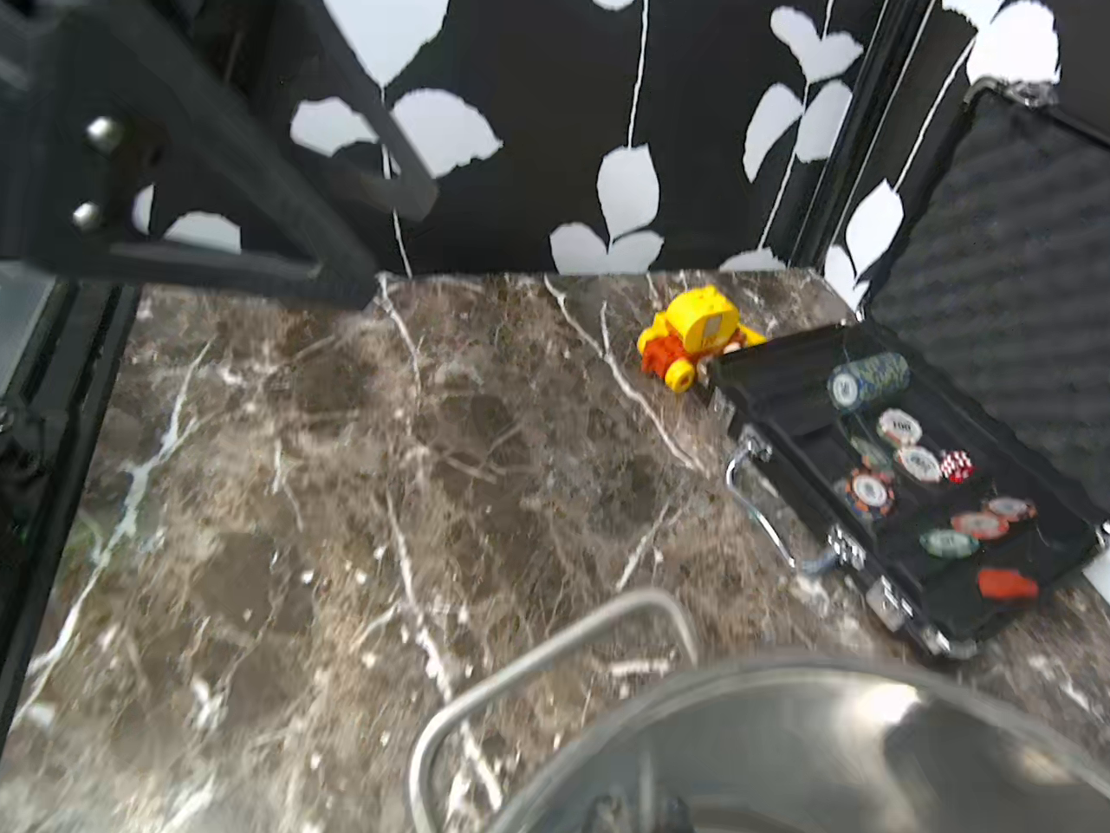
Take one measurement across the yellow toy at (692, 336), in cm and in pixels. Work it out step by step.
Real span ≈ 9.7 cm
Edge pixels: (643, 367), (737, 309)
Apparent span = √((737 − 643)² + (367 − 309)²) = 110 px
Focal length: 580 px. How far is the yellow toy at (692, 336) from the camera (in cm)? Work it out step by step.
Depth = focal length × real span / apparent span = 580 × 9.7 / 110 = 51.1 cm
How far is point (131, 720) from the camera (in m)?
0.298
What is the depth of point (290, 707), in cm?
31.5
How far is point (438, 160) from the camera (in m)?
0.564
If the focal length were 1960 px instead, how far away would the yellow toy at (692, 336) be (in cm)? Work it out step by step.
Depth = focal length × real span / apparent span = 1960 × 9.7 / 110 = 172.8 cm
